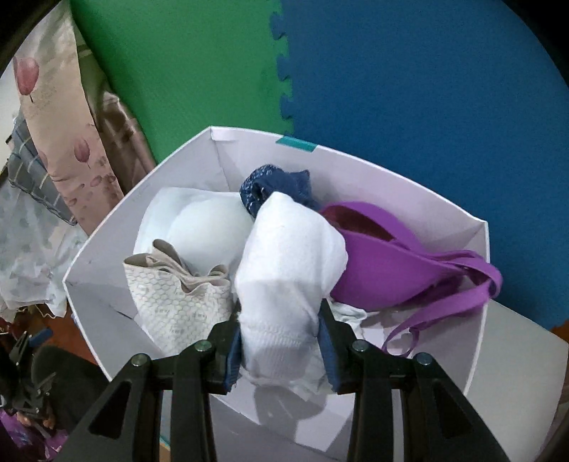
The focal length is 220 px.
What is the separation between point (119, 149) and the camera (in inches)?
20.99

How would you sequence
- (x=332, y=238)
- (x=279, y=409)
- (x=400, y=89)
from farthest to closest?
(x=400, y=89)
(x=279, y=409)
(x=332, y=238)

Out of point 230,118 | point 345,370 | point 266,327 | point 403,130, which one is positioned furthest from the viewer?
point 230,118

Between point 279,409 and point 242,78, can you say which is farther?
point 242,78

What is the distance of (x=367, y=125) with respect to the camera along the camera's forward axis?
0.893ft

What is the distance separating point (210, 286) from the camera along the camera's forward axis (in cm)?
12.0

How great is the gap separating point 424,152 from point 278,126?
255 millimetres

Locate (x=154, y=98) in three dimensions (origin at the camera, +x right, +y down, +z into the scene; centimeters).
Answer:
(-33.4, -38.9, 41.1)

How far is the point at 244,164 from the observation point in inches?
9.15

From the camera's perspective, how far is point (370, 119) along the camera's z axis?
260 millimetres

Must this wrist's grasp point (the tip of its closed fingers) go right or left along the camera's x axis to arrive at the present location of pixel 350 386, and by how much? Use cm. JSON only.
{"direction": "right", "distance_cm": 2.4}

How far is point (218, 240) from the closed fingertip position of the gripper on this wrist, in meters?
0.064

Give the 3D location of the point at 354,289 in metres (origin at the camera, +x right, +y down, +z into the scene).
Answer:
(0.049, 0.029, 0.134)

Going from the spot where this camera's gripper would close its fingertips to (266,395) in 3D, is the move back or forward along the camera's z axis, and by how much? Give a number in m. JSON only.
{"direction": "forward", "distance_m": 0.033}

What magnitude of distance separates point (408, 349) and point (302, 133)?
357 millimetres

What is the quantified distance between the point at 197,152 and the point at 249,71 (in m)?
0.209

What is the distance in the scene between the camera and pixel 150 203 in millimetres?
171

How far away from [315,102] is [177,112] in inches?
13.97

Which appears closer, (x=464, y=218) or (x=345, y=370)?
(x=345, y=370)

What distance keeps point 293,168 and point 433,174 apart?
236 mm

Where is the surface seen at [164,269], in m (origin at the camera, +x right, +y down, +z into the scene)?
(-0.075, 0.017, 0.128)

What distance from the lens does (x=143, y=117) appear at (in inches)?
19.00

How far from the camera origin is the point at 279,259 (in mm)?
98

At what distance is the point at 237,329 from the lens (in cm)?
9.0

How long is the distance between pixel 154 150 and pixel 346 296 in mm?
710

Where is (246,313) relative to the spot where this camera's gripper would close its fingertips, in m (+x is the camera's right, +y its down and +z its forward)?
(-0.016, -0.006, -0.036)
